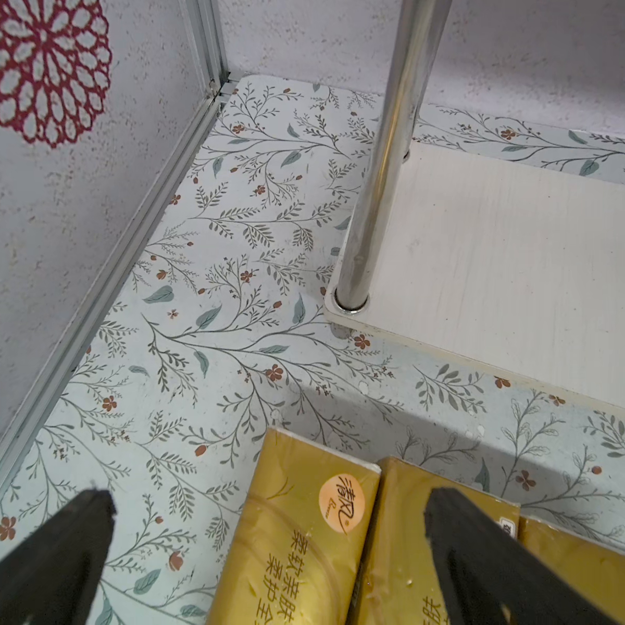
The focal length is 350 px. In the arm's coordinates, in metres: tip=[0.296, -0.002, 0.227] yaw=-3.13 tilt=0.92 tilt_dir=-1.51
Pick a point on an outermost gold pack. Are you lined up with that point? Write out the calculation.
Outermost gold pack: at (289, 571)
Going straight down, the gripper lands at: (293, 496)
Error right in the image ~ -0.002 m
Error up in the image ~ -0.038 m
Image right, in the arm's axes = (cos(yaw), sin(yaw)) = (cos(-3.13), sin(-3.13)) = (-1.000, -0.012)
Image up, in the arm's axes = (-sin(yaw), cos(yaw)) = (0.012, -1.000)
Move = error right * image right + error up * image up = -0.002 * (-1.000, -0.012) + (-0.038) * (0.012, -1.000) = (0.002, 0.038) m
New position = tip + move = (0.296, -0.002) + (0.002, 0.038) = (0.298, 0.036) m
Distance to move = sqrt(0.002**2 + 0.038**2) = 0.038 m
Lined up (within 0.02 m)? 0.038 >= 0.02, so no
